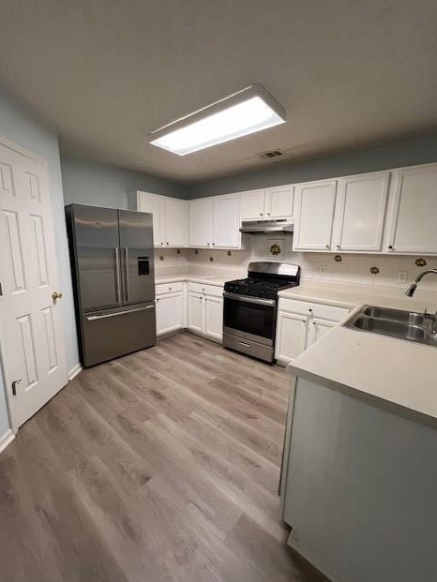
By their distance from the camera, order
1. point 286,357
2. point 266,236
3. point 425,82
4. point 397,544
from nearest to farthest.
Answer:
point 397,544, point 425,82, point 286,357, point 266,236

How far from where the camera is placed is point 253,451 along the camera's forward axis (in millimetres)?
1739

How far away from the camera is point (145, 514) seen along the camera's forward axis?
1.33 meters

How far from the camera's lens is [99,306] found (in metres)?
2.80

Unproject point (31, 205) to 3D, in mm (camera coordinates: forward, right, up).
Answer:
(1976, -1507, 688)

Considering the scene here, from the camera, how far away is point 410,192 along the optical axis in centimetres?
219

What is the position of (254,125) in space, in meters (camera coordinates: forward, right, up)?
(1.90, 0.28, 1.29)

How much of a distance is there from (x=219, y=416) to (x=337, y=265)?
6.98ft

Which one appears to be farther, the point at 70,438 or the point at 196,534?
the point at 70,438

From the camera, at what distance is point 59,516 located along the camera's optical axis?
1.31 m

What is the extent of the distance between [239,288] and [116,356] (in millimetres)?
1755

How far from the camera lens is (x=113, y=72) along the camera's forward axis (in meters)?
1.51

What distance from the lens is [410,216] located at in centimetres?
222

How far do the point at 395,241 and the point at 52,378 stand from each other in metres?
3.46

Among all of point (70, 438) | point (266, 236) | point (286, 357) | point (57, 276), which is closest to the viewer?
point (70, 438)

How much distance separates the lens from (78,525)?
127 cm

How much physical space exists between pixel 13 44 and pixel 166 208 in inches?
94.7

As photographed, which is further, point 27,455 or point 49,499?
point 27,455

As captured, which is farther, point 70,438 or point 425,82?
point 70,438

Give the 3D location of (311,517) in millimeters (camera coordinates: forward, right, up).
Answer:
(1096, 418, -1016)

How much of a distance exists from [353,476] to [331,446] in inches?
4.7

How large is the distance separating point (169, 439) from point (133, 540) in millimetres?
638

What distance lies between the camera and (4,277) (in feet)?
5.72
